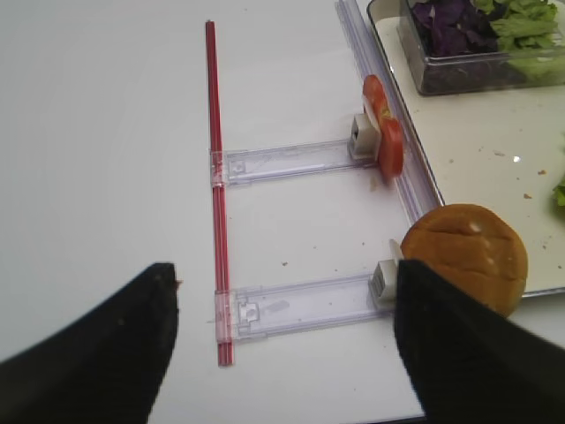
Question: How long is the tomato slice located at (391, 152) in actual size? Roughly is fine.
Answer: 5 cm.

